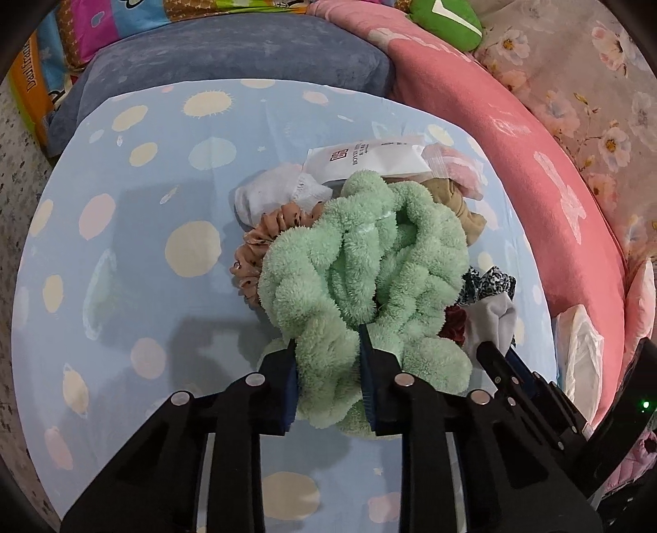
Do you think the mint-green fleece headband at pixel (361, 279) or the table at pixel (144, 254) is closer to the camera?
mint-green fleece headband

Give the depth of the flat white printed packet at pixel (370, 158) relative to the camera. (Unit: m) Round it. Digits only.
0.18

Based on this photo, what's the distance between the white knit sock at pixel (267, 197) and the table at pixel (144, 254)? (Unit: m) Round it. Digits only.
0.11

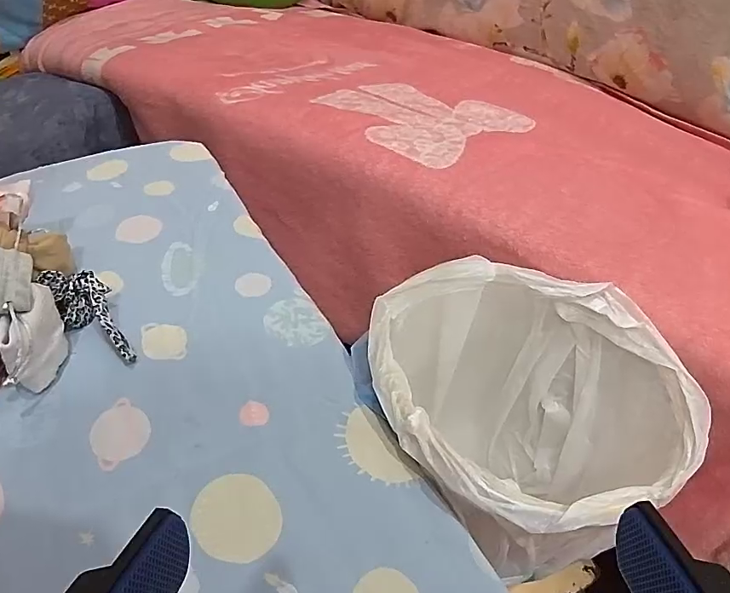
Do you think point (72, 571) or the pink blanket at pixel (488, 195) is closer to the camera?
point (72, 571)

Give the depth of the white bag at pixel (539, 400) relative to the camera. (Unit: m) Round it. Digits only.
0.49

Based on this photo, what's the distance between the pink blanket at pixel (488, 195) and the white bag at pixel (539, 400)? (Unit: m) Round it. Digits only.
0.21

